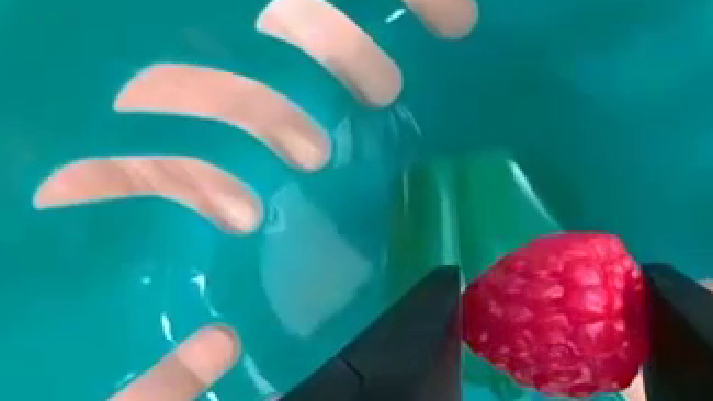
When the spot at (264, 182) and the red raspberry at (553, 312) are compared by camera distance, the farther is the spot at (264, 182).
The depth of the spot at (395, 169) is 7.5 in.
The camera sees the spot at (382, 342) at a depth of 3.1 in.
Of the two, the spot at (448, 305) and the spot at (93, 104), the farther is the spot at (93, 104).
